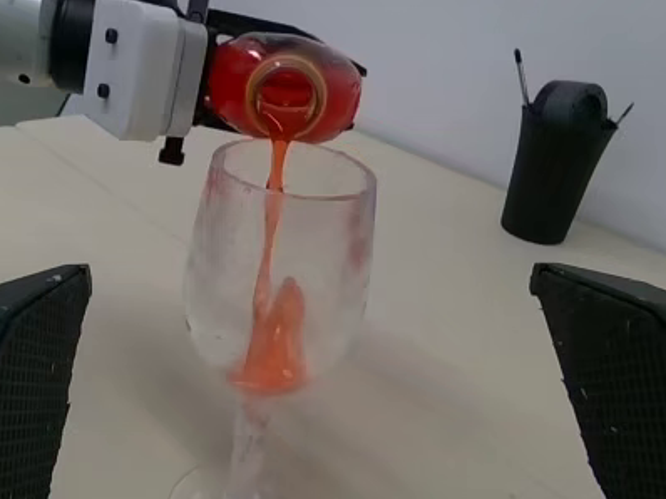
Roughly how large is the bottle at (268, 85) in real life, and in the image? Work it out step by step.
True size ≈ 5.9 cm
Edges: (210, 78), (359, 96)
Size in the image = sqrt((359 - 210)^2 + (96 - 78)^2) = 150 px
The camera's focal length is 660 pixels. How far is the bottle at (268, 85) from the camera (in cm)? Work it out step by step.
Depth = focal length * true size / size in the image = 660 * 5.9 / 150 = 26.0 cm
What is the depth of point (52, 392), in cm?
8.6
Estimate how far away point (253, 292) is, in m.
0.231
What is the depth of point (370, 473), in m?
0.351
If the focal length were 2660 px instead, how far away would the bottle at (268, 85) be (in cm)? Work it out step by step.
Depth = focal length * true size / size in the image = 2660 * 5.9 / 150 = 104.6 cm
